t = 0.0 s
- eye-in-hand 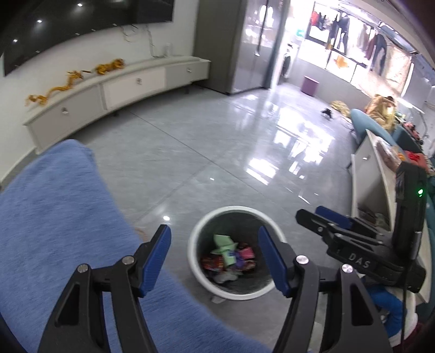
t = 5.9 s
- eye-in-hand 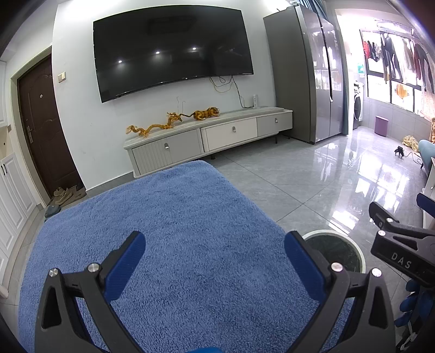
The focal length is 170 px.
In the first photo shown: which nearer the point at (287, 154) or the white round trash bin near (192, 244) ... the white round trash bin near (192, 244)
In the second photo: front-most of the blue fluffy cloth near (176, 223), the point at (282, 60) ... the blue fluffy cloth near (176, 223)
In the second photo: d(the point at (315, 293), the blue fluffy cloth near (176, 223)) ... 24.7 cm
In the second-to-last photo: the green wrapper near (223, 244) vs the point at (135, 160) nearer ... the green wrapper near (223, 244)
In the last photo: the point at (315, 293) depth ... 5.5 cm
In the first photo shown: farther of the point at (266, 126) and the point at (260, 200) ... the point at (266, 126)
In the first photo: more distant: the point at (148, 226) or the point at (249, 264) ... the point at (148, 226)
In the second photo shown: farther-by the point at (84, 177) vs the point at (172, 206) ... 96.2 cm
